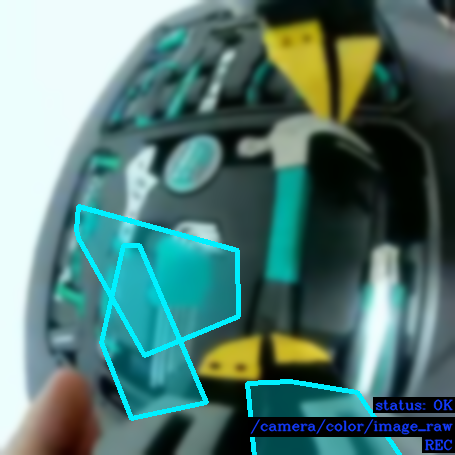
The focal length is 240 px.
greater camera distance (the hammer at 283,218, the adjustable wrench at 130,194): The adjustable wrench.
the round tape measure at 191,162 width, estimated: 6 cm.
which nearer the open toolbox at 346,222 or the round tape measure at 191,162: The open toolbox.
